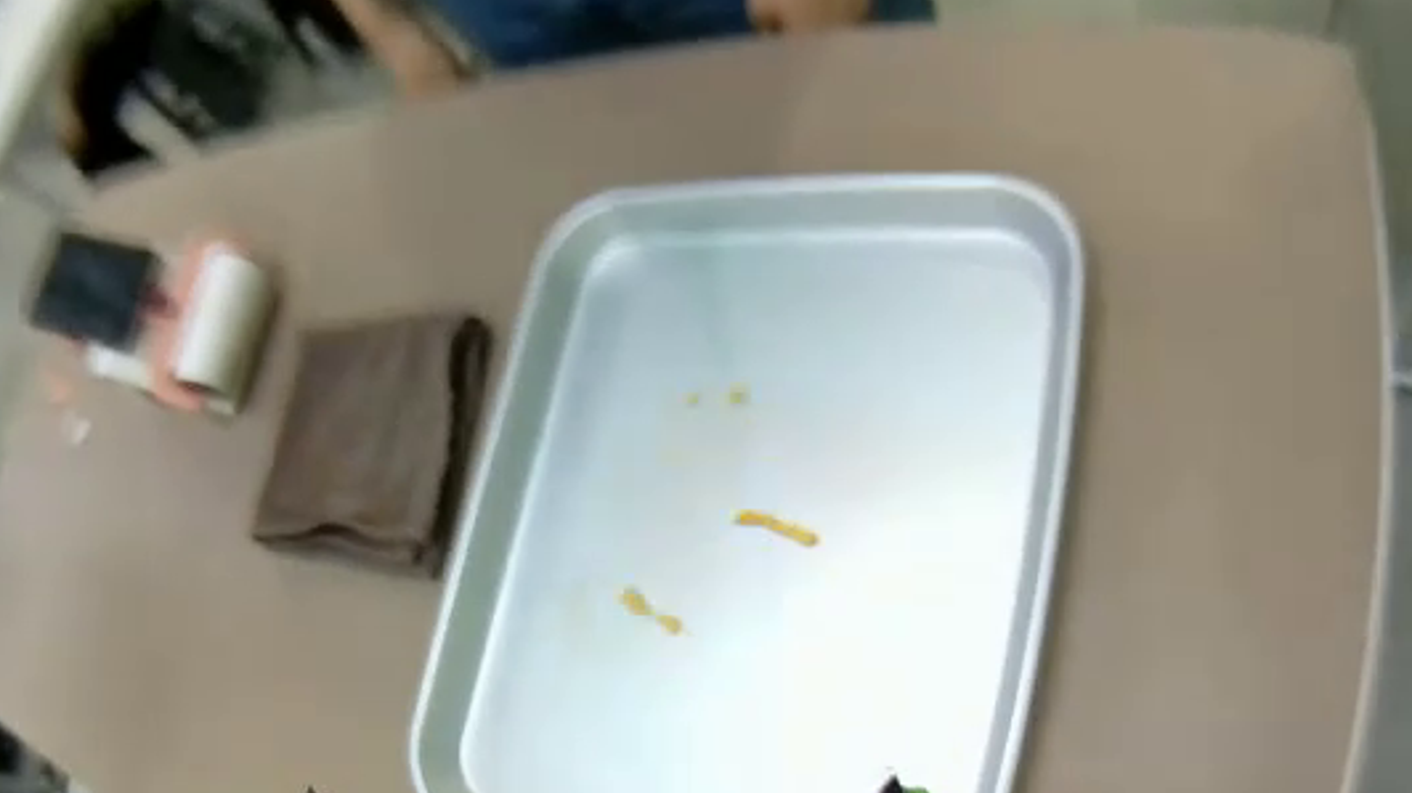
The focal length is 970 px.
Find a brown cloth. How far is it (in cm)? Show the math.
Pixel: (378, 430)
Edges: (347, 556), (402, 319)
Size in the image = √((402 - 347)² + (556 - 319)²) = 243 px
Actual size ≈ 16.1 cm
Distance = focal length × actual size / size in the image = 970 × 16.1 / 243 = 64.3 cm
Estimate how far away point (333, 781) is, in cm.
57.2
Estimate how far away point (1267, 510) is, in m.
0.327
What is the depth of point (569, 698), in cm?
48.9
